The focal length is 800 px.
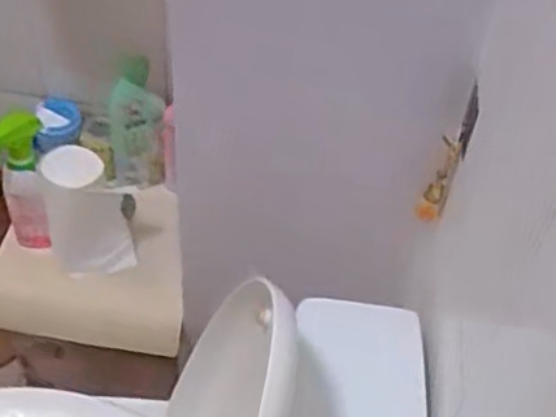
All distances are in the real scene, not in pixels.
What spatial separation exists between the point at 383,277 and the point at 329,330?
0.304m

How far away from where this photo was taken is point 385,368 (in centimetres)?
79.8

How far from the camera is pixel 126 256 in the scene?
115.3 centimetres

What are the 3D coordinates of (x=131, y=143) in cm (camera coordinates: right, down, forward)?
(-21.6, -9.6, 118.3)

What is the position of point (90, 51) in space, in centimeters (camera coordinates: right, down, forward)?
(-26.2, -22.0, 111.6)

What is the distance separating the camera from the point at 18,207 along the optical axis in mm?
1112

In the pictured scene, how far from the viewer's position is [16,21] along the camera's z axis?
1113 mm

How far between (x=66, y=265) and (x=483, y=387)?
0.655 meters

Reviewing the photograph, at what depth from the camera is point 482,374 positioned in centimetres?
72.6

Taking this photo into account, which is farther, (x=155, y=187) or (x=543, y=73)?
(x=155, y=187)

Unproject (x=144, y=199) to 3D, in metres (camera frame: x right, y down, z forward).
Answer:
(-0.206, -0.014, 1.235)

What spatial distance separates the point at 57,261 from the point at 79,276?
1.52 inches

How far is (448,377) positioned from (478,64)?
0.311 meters

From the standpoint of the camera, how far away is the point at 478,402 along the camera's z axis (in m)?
0.712

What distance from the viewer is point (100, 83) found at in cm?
116.3

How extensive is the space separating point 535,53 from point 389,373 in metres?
0.344

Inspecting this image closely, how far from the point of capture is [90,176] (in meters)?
1.077

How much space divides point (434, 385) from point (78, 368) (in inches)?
29.98

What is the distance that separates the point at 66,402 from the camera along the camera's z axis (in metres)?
0.986
